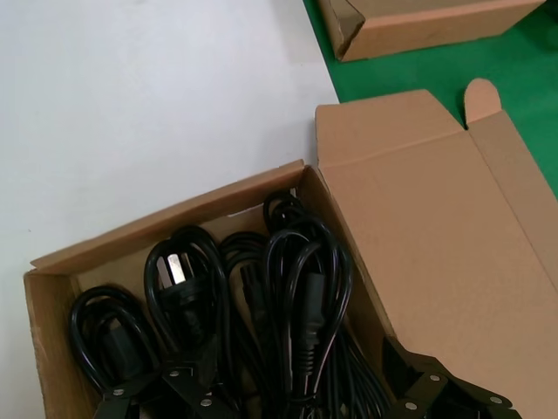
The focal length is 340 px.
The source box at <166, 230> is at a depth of 22.9cm.
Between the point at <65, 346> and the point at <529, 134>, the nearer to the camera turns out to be the point at <65, 346>.
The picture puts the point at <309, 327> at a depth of 19.2cm.
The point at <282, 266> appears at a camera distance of 21.0cm.
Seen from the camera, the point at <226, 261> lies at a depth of 24.3cm.
